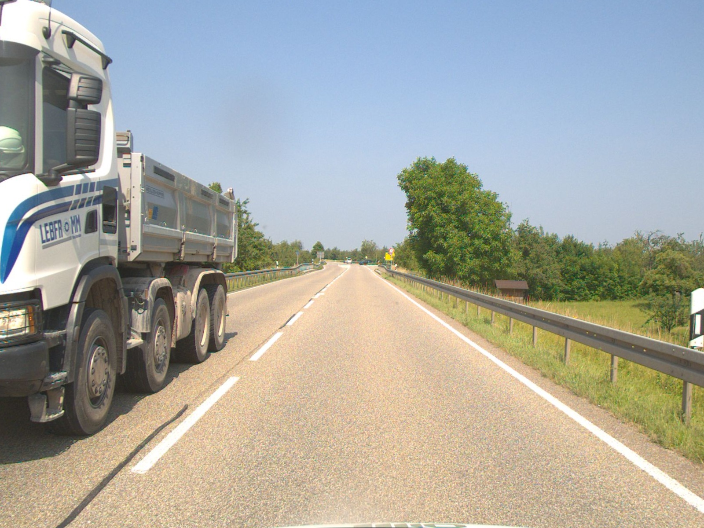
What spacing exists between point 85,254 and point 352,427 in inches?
109

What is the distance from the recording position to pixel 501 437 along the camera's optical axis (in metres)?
6.25

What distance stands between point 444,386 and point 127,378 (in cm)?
378

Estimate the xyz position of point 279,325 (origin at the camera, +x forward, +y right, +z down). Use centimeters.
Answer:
(1637, -167, 135)

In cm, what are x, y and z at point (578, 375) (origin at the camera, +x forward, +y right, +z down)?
(904, 291, 137)

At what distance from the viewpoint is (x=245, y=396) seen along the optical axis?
25.8 feet

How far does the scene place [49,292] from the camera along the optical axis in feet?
19.9

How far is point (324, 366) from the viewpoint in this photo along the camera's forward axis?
1026 cm

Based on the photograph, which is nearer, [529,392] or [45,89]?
[45,89]

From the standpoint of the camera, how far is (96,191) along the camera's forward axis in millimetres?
6253

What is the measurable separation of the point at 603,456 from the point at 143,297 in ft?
16.3

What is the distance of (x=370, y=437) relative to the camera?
252 inches

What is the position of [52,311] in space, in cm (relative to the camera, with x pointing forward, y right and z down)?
(604, -252, 38)

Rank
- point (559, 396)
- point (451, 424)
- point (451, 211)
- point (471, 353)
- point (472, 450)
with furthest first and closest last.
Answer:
point (451, 211), point (471, 353), point (559, 396), point (451, 424), point (472, 450)

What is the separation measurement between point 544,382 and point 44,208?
627cm

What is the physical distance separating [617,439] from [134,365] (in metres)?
4.66

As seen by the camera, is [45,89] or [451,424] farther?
[451,424]

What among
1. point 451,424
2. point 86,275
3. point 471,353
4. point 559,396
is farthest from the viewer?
point 471,353

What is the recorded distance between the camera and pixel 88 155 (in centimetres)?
717

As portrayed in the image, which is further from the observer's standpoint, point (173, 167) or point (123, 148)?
point (173, 167)

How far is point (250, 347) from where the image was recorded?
12.3m

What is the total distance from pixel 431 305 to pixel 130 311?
1769cm

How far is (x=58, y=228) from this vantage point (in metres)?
6.37
